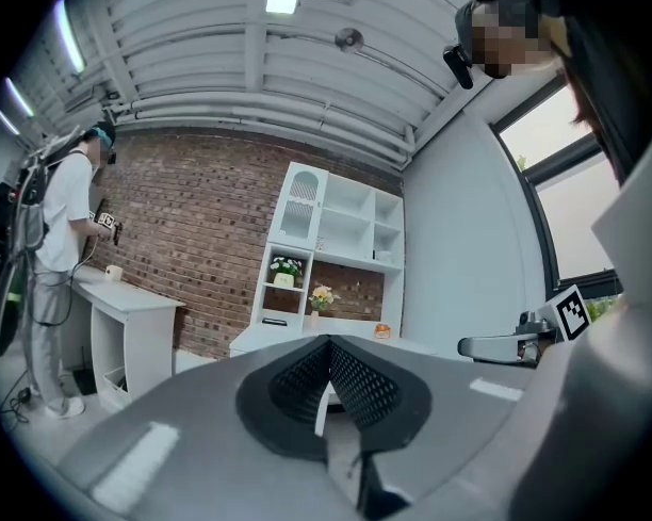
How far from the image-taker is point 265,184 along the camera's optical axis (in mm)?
1337

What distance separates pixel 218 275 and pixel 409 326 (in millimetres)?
1747

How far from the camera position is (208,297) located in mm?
1047

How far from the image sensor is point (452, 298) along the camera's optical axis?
1049 millimetres

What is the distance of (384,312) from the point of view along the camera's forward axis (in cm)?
127.9

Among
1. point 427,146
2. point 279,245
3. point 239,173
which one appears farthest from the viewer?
point 427,146

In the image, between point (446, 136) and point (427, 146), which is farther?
point (427, 146)

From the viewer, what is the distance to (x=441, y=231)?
1242 millimetres

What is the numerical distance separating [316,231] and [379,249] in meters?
0.66

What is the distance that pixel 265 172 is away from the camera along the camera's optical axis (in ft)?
4.46

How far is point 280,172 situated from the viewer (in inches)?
55.21

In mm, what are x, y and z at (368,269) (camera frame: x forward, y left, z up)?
(1305, -349, -71)

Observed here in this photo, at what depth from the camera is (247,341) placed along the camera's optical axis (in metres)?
0.57

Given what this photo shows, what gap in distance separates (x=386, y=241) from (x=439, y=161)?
1.07m

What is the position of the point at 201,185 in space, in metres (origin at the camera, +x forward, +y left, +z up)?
(1.163, 1.119, 0.667)

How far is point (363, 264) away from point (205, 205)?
1413mm

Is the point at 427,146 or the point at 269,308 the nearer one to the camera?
the point at 269,308

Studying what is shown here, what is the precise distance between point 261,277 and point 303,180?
73.1 centimetres

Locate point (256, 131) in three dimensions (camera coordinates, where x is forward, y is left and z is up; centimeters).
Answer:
(140.9, 77.5, 142.0)

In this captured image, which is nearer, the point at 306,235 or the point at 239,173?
the point at 306,235

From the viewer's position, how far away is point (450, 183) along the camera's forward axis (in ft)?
3.87

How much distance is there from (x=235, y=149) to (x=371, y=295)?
6.415 ft

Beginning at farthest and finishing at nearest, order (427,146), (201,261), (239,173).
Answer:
1. (427,146)
2. (239,173)
3. (201,261)
